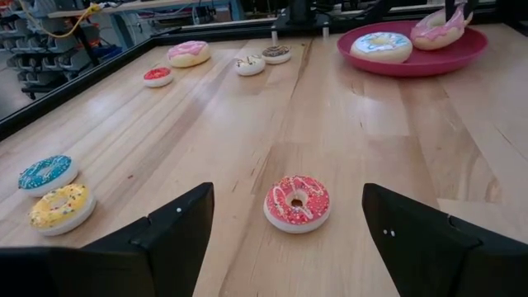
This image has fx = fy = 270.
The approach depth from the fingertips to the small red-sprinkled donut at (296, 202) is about 8.1 cm.
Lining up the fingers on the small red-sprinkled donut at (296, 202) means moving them 1.3 cm right and 5.1 cm down.
